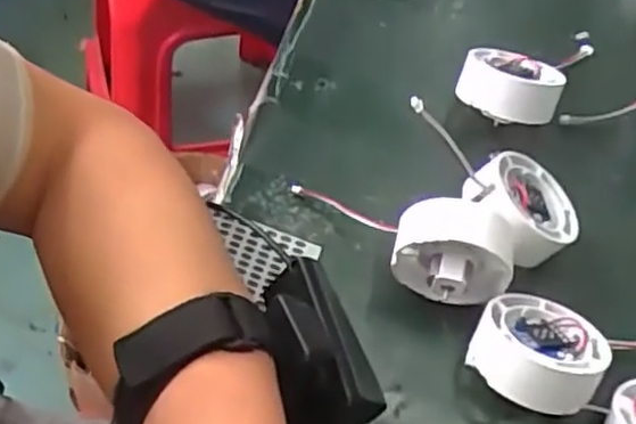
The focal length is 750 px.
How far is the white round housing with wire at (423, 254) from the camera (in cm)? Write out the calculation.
Edge pixels: (300, 196), (500, 214)
Real size ≈ 9.7 cm
Size in pixels = sqrt((500 - 300)^2 + (214 - 196)^2) = 201 px
Depth = focal length * real size / size in pixels = 750 * 9.7 / 201 = 36.2 cm
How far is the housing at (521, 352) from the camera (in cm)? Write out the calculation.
Edge pixels: (477, 323), (599, 384)
Real size ≈ 6.1 cm
Size in pixels = sqrt((599 - 477)^2 + (384 - 323)^2) = 136 px
Depth = focal length * real size / size in pixels = 750 * 6.1 / 136 = 33.6 cm
